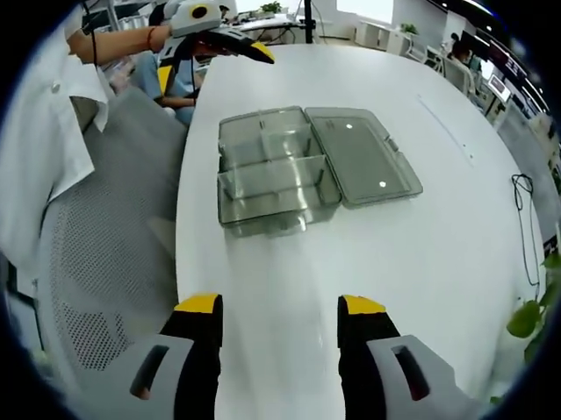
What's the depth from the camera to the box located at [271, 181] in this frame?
about 8.1 inches

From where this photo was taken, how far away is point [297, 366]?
about 5.3 inches

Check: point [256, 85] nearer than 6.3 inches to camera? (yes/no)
no

